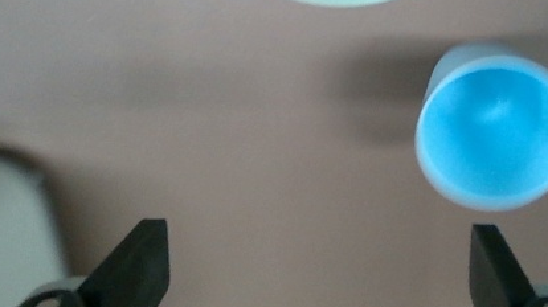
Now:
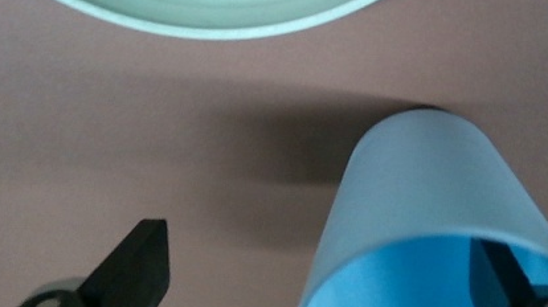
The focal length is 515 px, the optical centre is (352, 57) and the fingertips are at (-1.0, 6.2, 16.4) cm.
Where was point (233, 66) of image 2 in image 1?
[362, 23]
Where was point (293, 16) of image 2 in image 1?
out of view
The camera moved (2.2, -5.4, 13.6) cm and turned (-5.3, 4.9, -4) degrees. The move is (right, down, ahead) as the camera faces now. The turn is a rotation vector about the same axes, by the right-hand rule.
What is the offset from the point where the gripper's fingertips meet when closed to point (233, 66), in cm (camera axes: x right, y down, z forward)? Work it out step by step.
In image 1: (362, 23)
Lens distortion: small
Corrected for the turn = (362, 23) rotated by (5.3, -4.9, 4) degrees = (322, -26)
Shift in y = -26 − 66 = -92 px
Pixels from centre = -26 − 57 = -83 px
Depth = (focal length × move down − pixels from centre × move ahead) / shift = (515 × (-5.4) − (-83) × 13.6) / (-92) = (-2781 − (-1128.8)) / (-92) = -1652.2 / (-92) = 18.0 cm
Right of the camera = (x − centre x) × depth / focal length = (233 − 352) × 18.0 / 515 = -4.2 cm
Down from the camera = (y − centre y) × depth / focal length = (66 − 57) × 18.0 / 515 = 0.3 cm
Offset = (right, down, depth) − fingertips = (-4.2, 0.3, 18.0) − (-1.0, 6.2, 16.4) = (-3.2, -5.9, 1.6) cm
If I closed now, would that point be between the fingertips? no
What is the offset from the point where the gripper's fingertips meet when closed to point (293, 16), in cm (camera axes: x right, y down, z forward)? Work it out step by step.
In image 1: out of view, so can't triangulate
Depth by eye ≈ 15.6 cm
Right of the camera = (x − centre x) × depth / focal length = (293 − 352) × 15.6 / 515 = -1.8 cm
Down from the camera = (y − centre y) × depth / focal length = (16 − 57) × 15.6 / 515 = -1.2 cm
Offset = (right, down, depth) − fingertips = (-1.8, -1.2, 15.6) − (-1.0, 6.2, 16.4) = (-0.8, -7.4, -0.8) cm
If I closed now, would that point be between the fingertips? no
